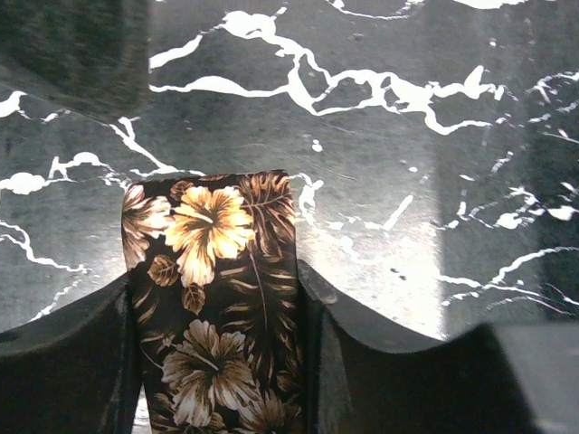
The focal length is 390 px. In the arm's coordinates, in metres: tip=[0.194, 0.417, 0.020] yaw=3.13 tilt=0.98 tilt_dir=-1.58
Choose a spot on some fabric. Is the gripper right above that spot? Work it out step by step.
Fabric: at (210, 252)
Spot straight below the gripper: (220, 267)
Gap right in the image ≈ -0.001 m
Gap up in the image ≈ 0.005 m
Image right, in the arm's axes = (cos(yaw), sin(yaw)) = (cos(3.13), sin(3.13)) = (-1.000, 0.012)
Image up, in the arm's axes = (-sin(yaw), cos(yaw)) = (-0.012, -1.000)
Move = gap right × image right + gap up × image up = -0.001 × (-1.000, 0.012) + 0.005 × (-0.012, -1.000) = (0.001, -0.005) m
New position = tip + move = (0.194, 0.417) + (0.001, -0.005) = (0.195, 0.412) m
Distance to move = √(0.001² + (-0.005)²) = 0.005 m
Lined up (within 0.02 m)? 0.005 < 0.02, so yes
